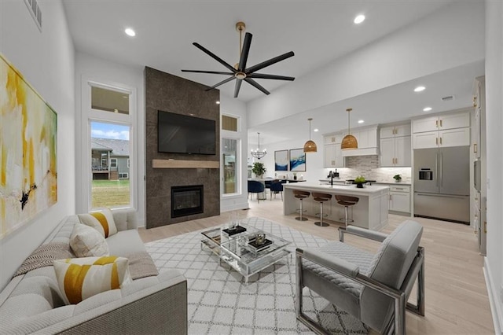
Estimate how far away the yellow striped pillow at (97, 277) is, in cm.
98.4
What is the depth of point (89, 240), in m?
1.562
